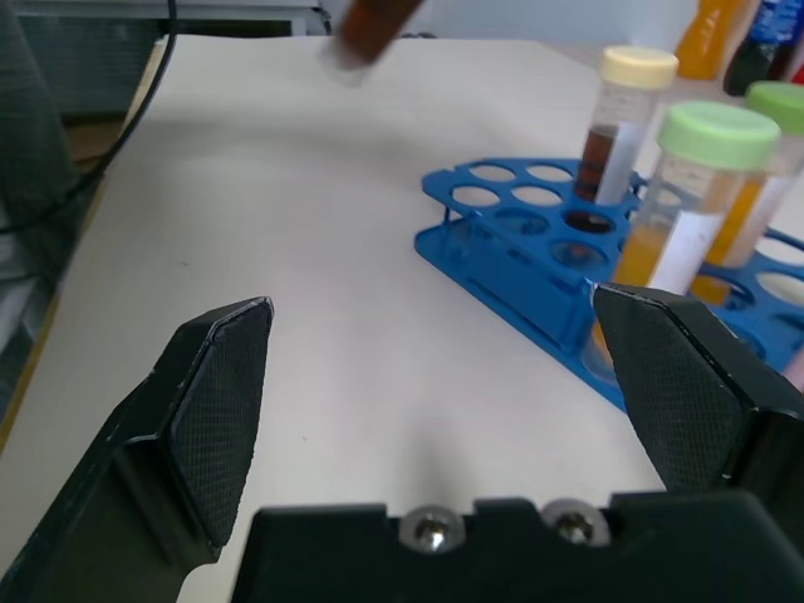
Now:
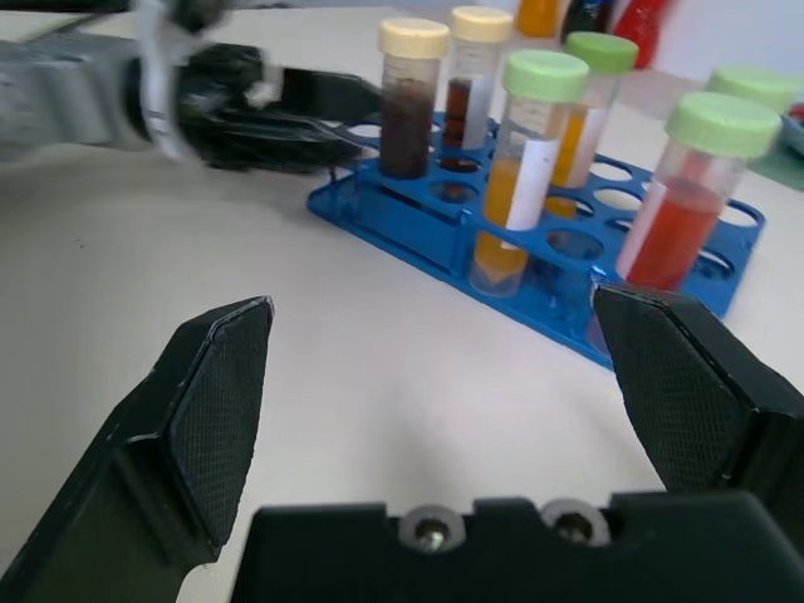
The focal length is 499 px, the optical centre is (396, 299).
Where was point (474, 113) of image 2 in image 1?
[615, 164]
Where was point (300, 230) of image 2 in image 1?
[402, 271]
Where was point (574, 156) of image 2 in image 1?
[740, 230]
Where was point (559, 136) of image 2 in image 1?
[725, 206]
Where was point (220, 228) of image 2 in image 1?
[321, 257]
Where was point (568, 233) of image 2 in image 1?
hidden
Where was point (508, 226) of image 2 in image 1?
hidden
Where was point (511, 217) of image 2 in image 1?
hidden
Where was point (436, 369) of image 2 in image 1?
[524, 463]
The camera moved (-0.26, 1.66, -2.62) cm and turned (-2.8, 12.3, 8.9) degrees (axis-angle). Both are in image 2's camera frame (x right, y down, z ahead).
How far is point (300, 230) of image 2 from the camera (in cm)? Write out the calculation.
Same point in image 1: (402, 271)
Lens distortion: small
Without the rotation = (402, 271) rotated by (2.8, -12.3, -8.9) degrees = (287, 253)
Disparity in y = 253 - 230 = 23 px
Pixels from centre = 253 - 299 = -46 px
Depth = (focal length × move down - pixels from centre × move ahead) / disparity = (499 × 1.66 - (-46) × (-2.62)) / 23 = (828.34 - 120.52) / 23 = 707.82 / 23 = 30.8 cm
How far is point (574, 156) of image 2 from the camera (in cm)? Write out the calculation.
Same point in image 1: (740, 230)
Lens distortion: small
Without the rotation = (740, 230) rotated by (2.8, -12.3, -8.9) degrees = (589, 174)
Disparity in y = 174 - 156 = 18 px
Pixels from centre = 174 - 299 = -125 px
Depth = (focal length × move down - pixels from centre × move ahead) / disparity = (499 × 1.66 - (-125) × (-2.62)) / 18 = (828.34 - 327.5) / 18 = 500.84 / 18 = 27.8 cm
